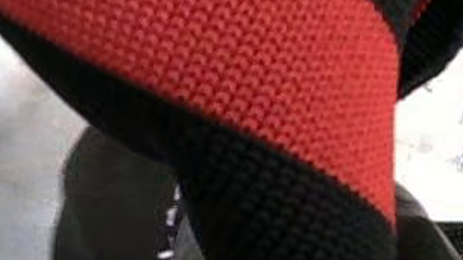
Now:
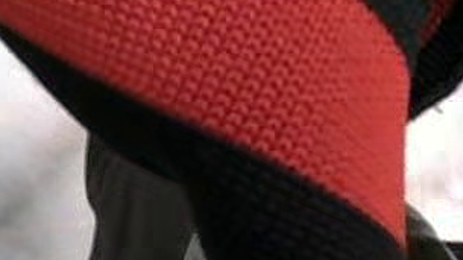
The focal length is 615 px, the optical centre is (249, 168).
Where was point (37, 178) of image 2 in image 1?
[17, 111]
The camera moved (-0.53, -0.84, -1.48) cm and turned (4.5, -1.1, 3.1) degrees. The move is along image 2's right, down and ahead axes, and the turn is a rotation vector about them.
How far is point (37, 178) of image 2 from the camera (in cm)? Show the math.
Match in image 1: (17, 111)
Lens distortion: small
With the camera's turn undone = (17, 111) rotated by (-4.5, 1.1, -3.1) degrees = (30, 172)
Shift in x = 30 - 37 = -7 px, too small to triangulate
Depth: about 81.4 cm
